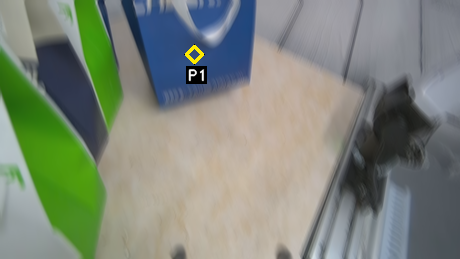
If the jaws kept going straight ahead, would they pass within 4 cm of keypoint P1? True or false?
false
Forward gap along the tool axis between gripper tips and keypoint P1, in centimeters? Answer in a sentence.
The approach depth from the fingertips to keypoint P1 is about 32.2 cm.
